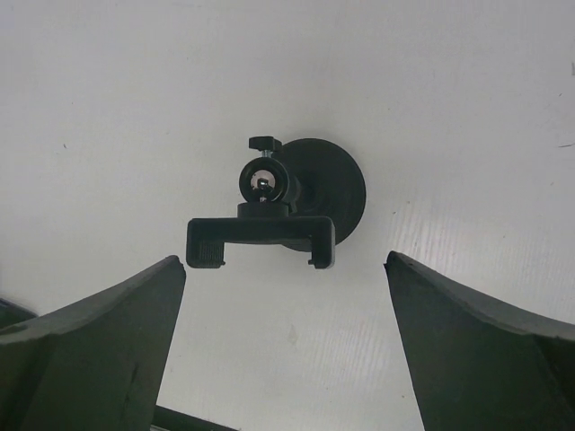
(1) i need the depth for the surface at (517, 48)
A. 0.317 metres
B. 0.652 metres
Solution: A. 0.317 metres
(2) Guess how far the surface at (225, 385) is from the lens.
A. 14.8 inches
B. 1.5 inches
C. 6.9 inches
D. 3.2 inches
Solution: A. 14.8 inches
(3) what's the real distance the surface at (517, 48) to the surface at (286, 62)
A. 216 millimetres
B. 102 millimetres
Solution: A. 216 millimetres
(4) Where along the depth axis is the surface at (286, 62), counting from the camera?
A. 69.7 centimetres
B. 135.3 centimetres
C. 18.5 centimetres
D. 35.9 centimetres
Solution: D. 35.9 centimetres
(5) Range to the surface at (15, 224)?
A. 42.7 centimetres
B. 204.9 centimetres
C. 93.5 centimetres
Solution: A. 42.7 centimetres
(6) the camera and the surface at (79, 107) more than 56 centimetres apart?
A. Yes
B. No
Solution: B. No
